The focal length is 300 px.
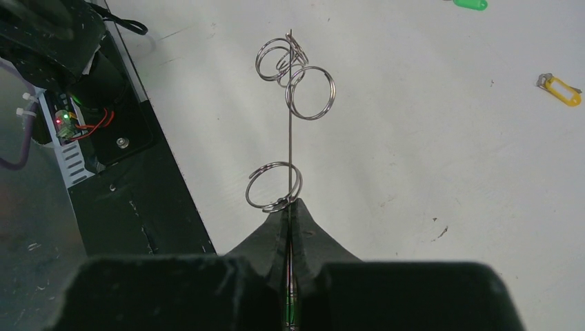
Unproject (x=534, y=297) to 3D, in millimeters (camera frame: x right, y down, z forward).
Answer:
(255, 137, 311)

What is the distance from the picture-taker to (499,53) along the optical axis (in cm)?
40.5

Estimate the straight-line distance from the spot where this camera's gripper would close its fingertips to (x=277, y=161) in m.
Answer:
0.210

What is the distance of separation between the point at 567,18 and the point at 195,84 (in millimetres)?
530

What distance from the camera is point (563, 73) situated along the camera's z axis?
394mm

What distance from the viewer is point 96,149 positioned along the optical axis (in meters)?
0.360

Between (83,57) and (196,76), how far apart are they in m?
0.132

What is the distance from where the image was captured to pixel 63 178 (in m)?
0.353

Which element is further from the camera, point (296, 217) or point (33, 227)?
point (33, 227)

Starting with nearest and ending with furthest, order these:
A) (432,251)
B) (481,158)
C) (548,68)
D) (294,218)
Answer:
(294,218) < (432,251) < (481,158) < (548,68)

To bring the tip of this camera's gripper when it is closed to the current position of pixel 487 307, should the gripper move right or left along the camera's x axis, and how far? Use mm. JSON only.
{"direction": "right", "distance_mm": 21}

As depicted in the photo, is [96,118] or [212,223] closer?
[212,223]

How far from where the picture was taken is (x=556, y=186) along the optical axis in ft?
1.140

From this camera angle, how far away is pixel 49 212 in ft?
1.118

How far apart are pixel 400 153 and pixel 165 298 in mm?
361

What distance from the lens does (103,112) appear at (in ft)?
1.215

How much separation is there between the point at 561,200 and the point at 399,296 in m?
0.434

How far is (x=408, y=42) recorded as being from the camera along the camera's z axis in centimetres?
41.1

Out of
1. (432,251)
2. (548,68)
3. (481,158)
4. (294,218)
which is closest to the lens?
(294,218)

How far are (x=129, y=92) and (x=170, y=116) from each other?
6.5 centimetres

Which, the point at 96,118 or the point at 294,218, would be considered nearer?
the point at 294,218

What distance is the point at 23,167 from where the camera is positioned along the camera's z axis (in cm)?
35.8

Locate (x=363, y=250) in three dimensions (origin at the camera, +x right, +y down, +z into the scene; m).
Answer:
(0.078, 0.091, 0.326)

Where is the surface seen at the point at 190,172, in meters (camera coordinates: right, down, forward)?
(-0.122, 0.005, 0.354)

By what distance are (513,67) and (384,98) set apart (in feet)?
0.610

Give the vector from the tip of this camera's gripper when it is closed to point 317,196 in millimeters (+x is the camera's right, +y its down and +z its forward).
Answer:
(30, 15, 195)

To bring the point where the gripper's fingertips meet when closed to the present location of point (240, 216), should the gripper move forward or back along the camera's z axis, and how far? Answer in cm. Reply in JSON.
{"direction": "forward", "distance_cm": 18.9}
